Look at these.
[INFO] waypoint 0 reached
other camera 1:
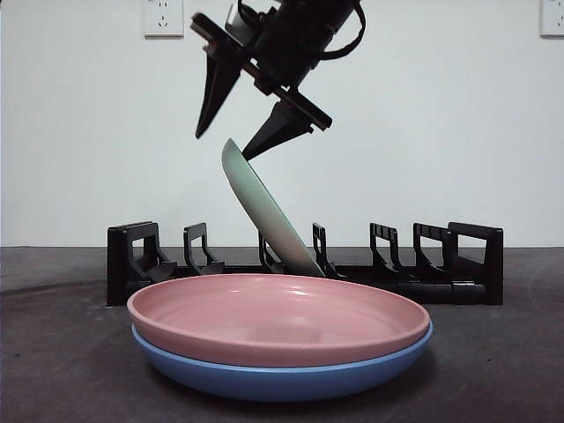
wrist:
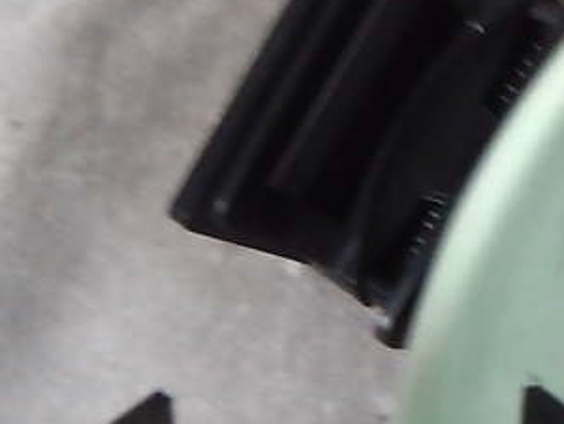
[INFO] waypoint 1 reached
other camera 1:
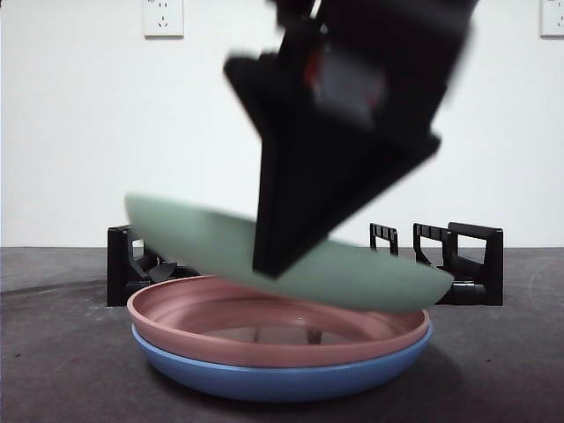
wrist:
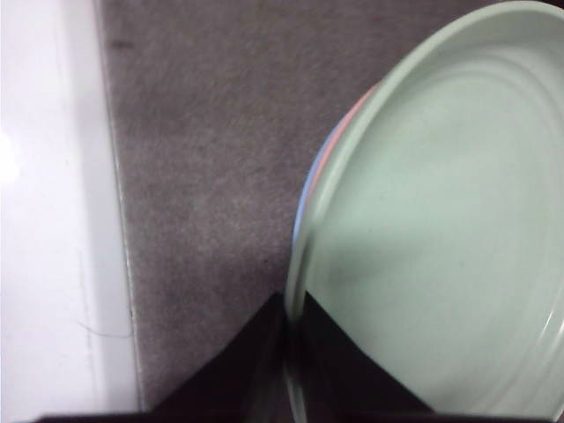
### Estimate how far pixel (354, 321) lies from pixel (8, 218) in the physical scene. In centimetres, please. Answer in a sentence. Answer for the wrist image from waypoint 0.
My estimate is 17.5 centimetres.

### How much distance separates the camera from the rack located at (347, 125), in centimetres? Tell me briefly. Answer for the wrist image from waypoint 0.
Somewhere near 25.9 centimetres.

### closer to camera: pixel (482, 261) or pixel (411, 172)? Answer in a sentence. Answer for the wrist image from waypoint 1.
Pixel (411, 172) is nearer.

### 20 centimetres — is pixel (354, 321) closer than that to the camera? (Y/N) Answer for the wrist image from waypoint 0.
N

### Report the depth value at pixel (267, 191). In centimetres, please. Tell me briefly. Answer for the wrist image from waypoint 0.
Depth: 25.0 centimetres.

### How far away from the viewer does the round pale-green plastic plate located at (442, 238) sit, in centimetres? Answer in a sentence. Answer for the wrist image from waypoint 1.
Its depth is about 16.4 centimetres.

